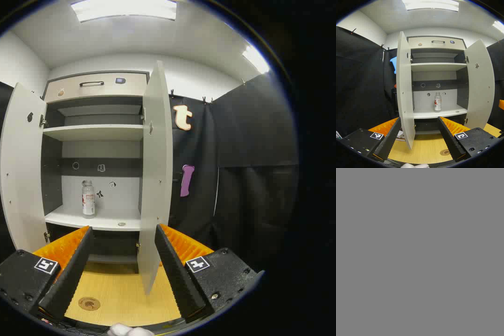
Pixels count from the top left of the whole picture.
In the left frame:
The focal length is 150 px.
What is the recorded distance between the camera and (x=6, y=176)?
0.059 metres

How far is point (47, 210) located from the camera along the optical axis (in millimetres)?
119

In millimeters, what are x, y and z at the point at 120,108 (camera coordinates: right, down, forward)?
(-52, -82, 157)

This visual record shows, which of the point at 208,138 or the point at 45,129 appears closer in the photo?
the point at 45,129

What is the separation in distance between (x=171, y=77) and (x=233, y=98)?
17.0 centimetres

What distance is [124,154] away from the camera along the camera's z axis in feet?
0.599

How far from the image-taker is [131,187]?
18.5cm

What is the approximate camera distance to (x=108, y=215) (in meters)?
0.156

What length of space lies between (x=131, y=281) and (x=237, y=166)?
0.998 feet

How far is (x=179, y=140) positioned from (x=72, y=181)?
219 mm

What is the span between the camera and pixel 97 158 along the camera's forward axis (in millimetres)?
172

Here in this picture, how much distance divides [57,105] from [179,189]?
0.882ft

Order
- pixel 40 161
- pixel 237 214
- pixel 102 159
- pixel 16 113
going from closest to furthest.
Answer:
pixel 16 113 < pixel 40 161 < pixel 102 159 < pixel 237 214

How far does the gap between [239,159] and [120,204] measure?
0.864ft

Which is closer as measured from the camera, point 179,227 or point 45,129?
point 45,129

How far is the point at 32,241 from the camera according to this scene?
3.03 inches

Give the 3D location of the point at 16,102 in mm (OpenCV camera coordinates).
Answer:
(-117, -68, 59)

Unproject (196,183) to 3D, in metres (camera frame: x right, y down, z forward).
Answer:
(0.064, 0.039, 0.324)

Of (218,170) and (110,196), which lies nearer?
(110,196)

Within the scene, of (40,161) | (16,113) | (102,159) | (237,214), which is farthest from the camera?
(237,214)

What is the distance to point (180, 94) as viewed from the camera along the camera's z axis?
0.319 meters

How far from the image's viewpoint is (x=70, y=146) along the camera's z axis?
0.161 metres

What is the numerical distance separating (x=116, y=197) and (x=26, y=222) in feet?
0.387
